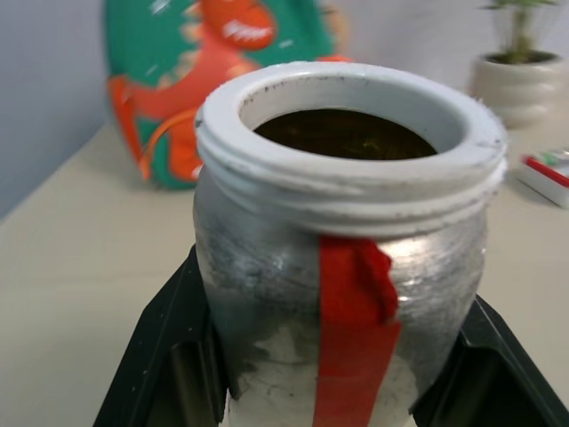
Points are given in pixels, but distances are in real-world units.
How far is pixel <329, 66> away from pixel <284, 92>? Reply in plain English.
I get 0.010m.
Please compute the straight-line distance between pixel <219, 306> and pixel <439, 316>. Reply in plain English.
About 0.036m.
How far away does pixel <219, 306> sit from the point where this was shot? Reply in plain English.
Roughly 0.059m from the viewpoint.
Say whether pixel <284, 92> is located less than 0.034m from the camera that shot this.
Nope.
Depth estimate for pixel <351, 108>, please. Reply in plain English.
Its depth is about 0.067m.
